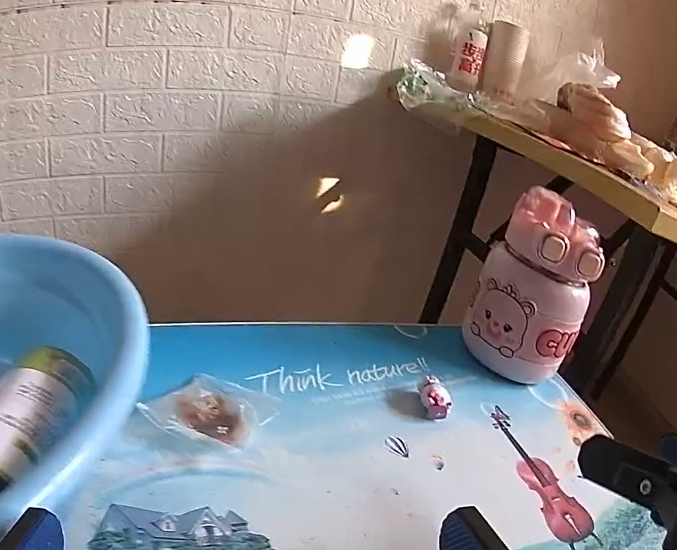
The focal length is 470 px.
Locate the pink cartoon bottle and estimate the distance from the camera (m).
(532, 310), 0.364 m
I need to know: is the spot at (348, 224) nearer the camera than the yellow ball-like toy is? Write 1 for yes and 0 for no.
yellow ball-like toy not found
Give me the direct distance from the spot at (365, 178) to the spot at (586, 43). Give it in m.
0.665 m
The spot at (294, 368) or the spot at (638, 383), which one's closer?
the spot at (294, 368)
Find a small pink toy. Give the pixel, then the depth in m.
(436, 395), 0.322 m
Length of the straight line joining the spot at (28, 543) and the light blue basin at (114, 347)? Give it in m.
0.114 m
